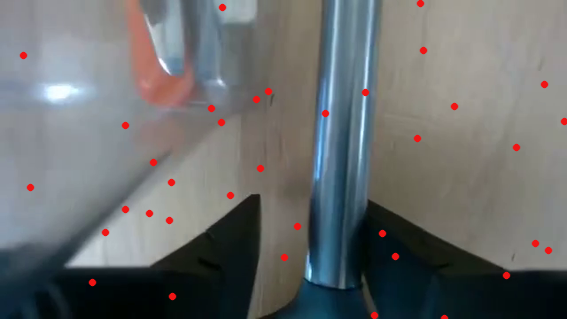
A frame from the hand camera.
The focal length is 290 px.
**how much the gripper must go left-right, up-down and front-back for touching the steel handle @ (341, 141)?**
Right 1 centimetre, up 3 centimetres, back 2 centimetres.

